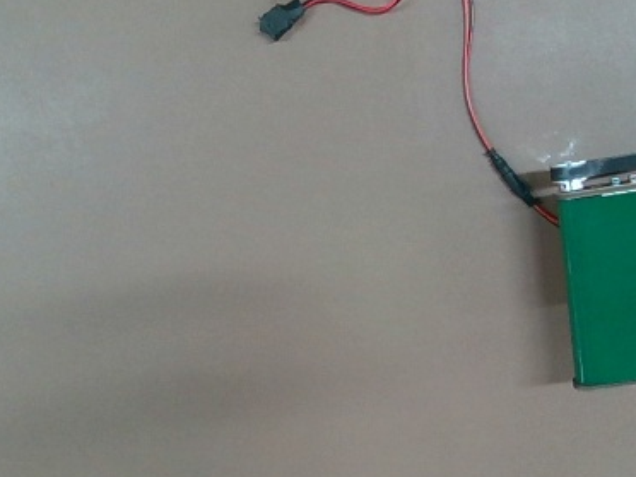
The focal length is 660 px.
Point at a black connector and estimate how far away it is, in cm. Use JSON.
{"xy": [281, 17], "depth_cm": 53.0}
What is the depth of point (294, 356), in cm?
59.4
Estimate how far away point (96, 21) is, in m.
0.546
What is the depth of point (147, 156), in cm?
56.5
